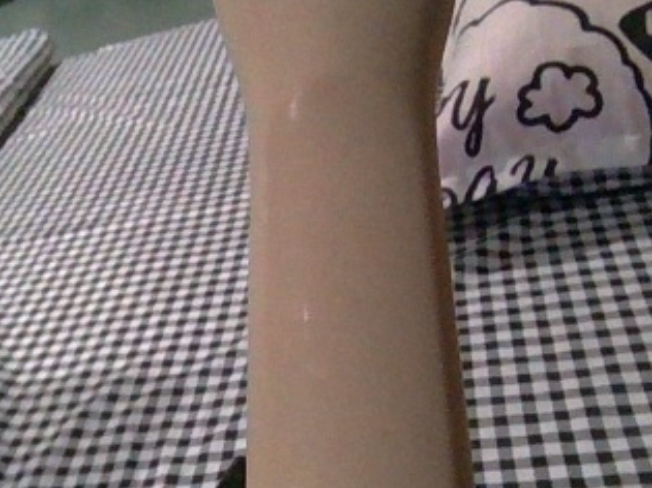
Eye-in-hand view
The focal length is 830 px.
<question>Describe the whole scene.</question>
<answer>A long, smooth, beige object with small shiny highlights runs from the top to the bottom of the view, close to the camera. Behind it is black and white checked fabric, with a pale printed cushion-like item at the upper right. A dull green area shows at the top left.</answer>
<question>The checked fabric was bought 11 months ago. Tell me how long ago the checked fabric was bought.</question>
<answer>11 months</answer>
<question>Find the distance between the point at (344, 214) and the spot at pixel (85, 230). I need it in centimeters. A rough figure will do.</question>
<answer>95</answer>
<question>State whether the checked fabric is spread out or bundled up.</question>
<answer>spread out</answer>
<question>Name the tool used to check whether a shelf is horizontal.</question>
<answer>a spirit level</answer>
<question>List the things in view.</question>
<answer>long beige object, checked fabric, pale printed cushion-like item</answer>
